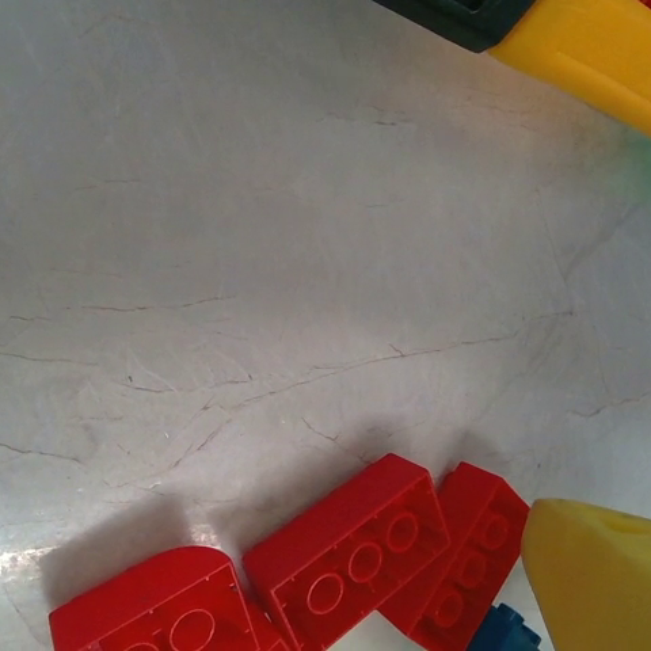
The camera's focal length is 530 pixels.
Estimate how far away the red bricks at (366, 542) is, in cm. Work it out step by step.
Physical size ≈ 6.5 cm
Edges: (268, 612), (434, 495)
Size in pixels = √((434 - 268)² + (612 - 495)²) = 203 px
Depth = focal length · physical size / size in pixels = 530 · 6.5 / 203 = 17.0 cm
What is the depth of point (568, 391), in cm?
23.8
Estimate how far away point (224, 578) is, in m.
0.143
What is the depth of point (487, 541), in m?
0.192
